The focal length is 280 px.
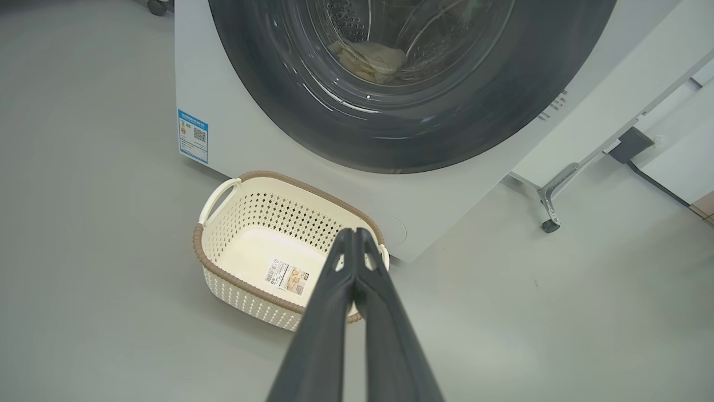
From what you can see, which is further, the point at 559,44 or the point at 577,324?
the point at 577,324

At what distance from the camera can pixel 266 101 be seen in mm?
444

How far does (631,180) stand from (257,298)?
338.7 cm

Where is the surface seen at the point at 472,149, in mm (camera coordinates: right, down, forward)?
(170, -76, 415)

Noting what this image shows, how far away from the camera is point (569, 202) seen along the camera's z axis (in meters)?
1.46

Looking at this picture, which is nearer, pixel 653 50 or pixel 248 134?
pixel 248 134

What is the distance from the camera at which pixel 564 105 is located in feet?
1.24

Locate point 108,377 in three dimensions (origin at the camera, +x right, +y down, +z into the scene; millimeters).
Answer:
(-341, 243, 366)

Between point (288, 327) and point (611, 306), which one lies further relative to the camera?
point (611, 306)

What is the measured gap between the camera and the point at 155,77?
2.675 ft

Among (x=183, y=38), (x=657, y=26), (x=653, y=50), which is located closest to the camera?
(x=657, y=26)

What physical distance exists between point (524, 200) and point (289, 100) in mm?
1188

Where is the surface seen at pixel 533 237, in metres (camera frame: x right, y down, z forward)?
(0.670, 0.139, 1.067)

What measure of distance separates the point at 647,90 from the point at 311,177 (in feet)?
3.87

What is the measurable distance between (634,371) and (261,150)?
1.21 metres

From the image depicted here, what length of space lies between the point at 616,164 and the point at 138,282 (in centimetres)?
372.6

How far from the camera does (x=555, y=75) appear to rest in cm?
32.9

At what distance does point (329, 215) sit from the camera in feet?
1.88

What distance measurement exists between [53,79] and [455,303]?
3.816ft

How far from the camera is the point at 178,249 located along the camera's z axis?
1.696ft

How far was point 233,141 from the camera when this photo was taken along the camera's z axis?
22.15 inches

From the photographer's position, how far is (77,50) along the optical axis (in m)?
0.76

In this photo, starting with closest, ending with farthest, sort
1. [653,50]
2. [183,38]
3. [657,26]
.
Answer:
[657,26]
[183,38]
[653,50]
